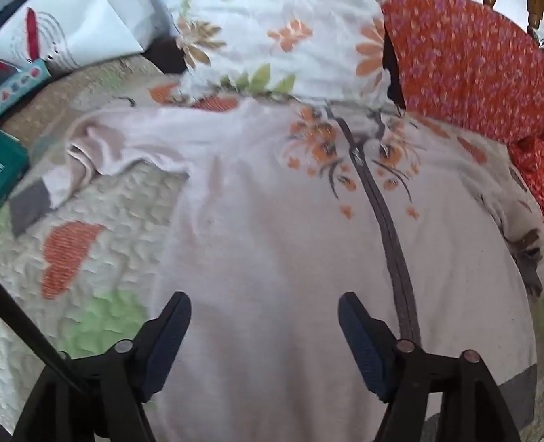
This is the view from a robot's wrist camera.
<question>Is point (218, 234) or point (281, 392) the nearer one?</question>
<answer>Point (281, 392)</answer>
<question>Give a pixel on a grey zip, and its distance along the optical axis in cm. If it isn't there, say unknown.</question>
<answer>(386, 226), 24.3 cm</answer>
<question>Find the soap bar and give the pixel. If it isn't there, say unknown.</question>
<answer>unknown</answer>
